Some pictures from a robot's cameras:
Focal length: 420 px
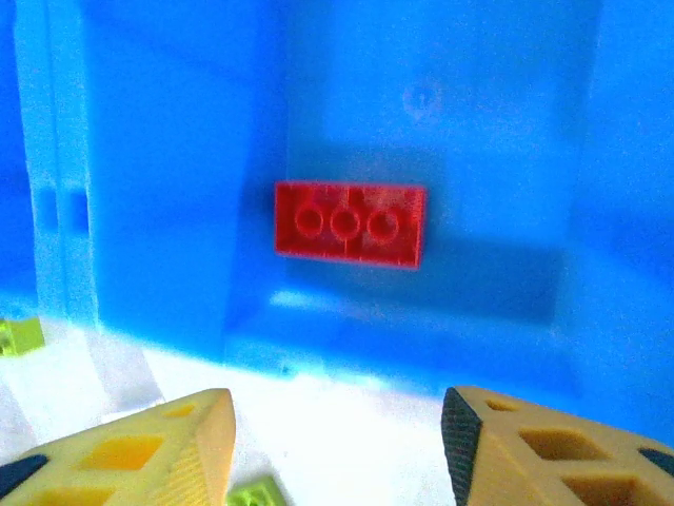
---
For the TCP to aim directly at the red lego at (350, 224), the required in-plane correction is 6 millimetres to the right and 6 millimetres up.
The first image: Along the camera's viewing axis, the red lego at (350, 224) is 176 millimetres out.
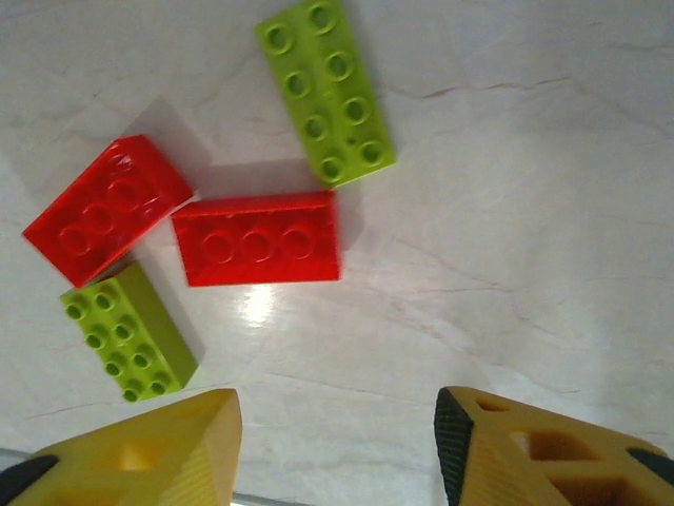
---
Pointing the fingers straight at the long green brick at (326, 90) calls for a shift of 4 millimetres to the left and 60 millimetres up.
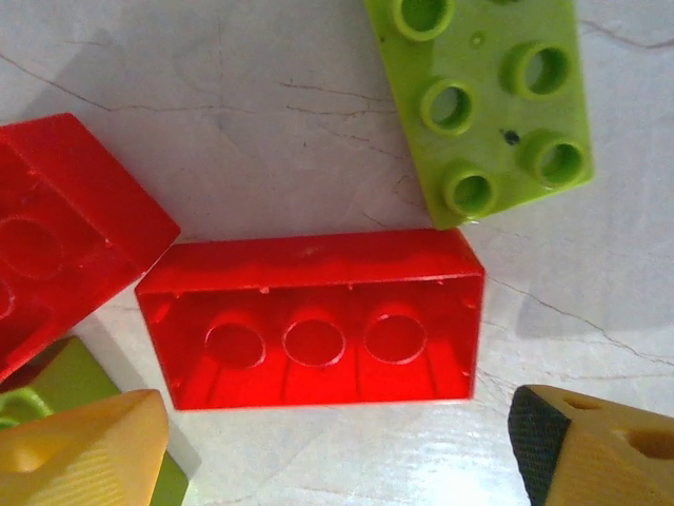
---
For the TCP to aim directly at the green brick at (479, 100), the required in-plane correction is 24 millimetres to the right and 65 millimetres up.
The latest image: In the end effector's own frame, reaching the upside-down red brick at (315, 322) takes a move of 5 millimetres to the left, 25 millimetres up and 1 millimetre back.
